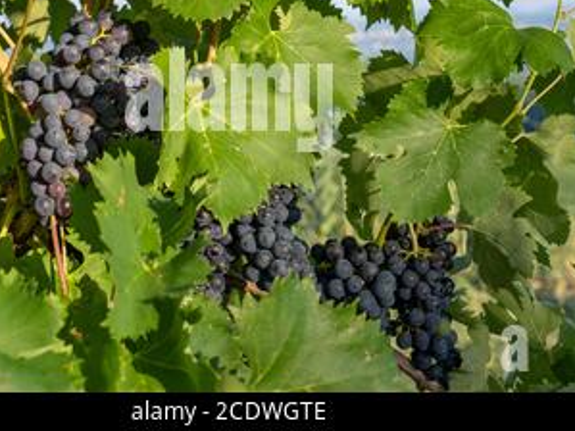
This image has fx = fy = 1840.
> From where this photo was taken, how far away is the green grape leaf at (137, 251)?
about 4.5 feet
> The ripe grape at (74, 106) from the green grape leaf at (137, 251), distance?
about 0.8 feet
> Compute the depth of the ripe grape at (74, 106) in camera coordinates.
about 5.2 feet
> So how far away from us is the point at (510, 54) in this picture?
about 5.6 feet
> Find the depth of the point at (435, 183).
about 5.7 feet
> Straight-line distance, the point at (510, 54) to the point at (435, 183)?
about 0.5 feet
